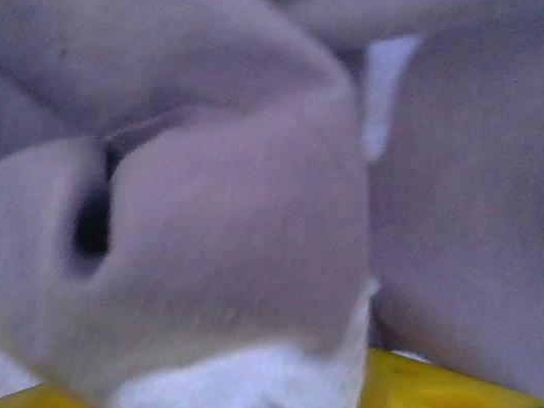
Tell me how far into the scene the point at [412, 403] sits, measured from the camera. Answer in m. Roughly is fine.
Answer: 0.07 m.
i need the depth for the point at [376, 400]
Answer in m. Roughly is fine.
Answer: 0.08 m.
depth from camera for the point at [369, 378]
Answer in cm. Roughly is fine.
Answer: 8 cm.
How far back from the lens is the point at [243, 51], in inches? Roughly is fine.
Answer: 3 in.
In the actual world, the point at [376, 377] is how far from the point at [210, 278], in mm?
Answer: 41 mm.
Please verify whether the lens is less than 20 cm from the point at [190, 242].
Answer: Yes.
